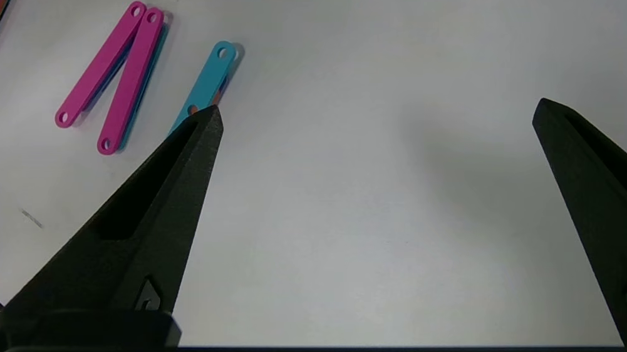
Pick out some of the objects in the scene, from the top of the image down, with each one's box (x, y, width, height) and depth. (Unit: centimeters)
- pink plastic strip: [55, 1, 91, 127]; 35.1 cm
- pink plastic strip: [97, 8, 67, 147]; 33.7 cm
- blue plastic strip: [170, 41, 66, 93]; 31.3 cm

